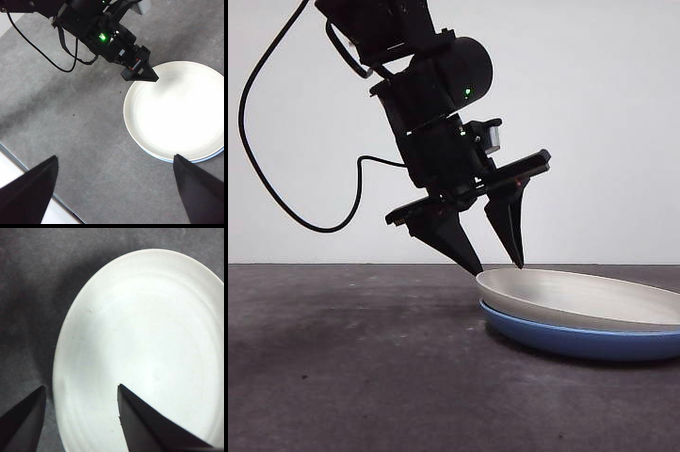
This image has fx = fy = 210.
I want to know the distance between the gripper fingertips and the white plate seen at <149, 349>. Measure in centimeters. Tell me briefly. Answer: Close to 10 cm.
